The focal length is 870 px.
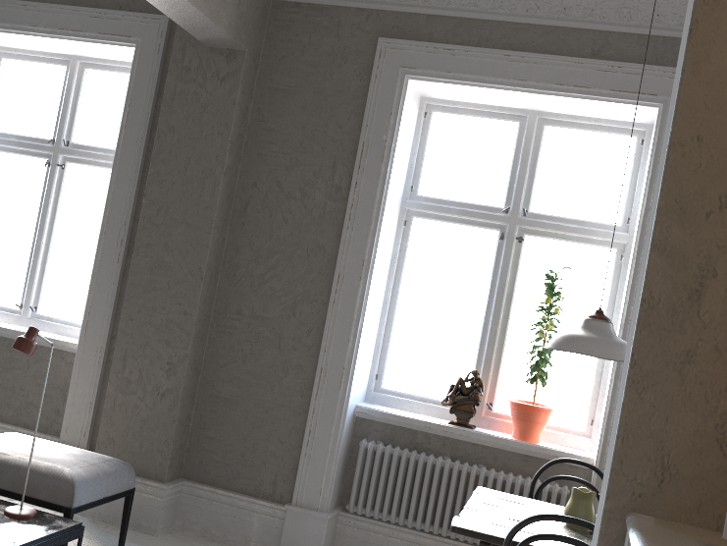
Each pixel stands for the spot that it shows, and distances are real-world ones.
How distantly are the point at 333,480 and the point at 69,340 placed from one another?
1980 mm

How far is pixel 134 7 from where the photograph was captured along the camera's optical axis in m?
5.35

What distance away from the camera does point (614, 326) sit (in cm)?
486

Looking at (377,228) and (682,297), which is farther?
(377,228)

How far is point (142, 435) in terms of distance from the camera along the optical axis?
193 inches

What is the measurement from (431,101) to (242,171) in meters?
1.20

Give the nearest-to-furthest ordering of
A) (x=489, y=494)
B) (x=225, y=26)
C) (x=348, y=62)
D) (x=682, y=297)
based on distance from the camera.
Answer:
1. (x=682, y=297)
2. (x=489, y=494)
3. (x=225, y=26)
4. (x=348, y=62)

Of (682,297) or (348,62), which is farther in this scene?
(348,62)

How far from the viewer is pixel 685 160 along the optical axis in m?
1.25

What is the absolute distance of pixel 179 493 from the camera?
4.98 metres

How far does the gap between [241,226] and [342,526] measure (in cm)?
182

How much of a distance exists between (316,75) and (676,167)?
3.96 meters

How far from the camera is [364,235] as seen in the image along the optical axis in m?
4.84

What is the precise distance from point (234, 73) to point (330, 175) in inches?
31.1

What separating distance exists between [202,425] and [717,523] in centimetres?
412

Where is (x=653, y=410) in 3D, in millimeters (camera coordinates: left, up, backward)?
(-412, -196, -1237)

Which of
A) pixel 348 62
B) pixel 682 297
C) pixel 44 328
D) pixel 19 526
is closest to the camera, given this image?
pixel 682 297

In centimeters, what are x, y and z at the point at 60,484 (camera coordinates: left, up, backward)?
(141, -98, -402)

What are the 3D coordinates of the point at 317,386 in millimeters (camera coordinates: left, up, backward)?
(258, -633, -4847)

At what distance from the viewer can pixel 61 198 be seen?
5849 mm

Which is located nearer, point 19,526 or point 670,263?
point 670,263

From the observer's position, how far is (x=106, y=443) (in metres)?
4.96

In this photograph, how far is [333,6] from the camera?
5.02 metres
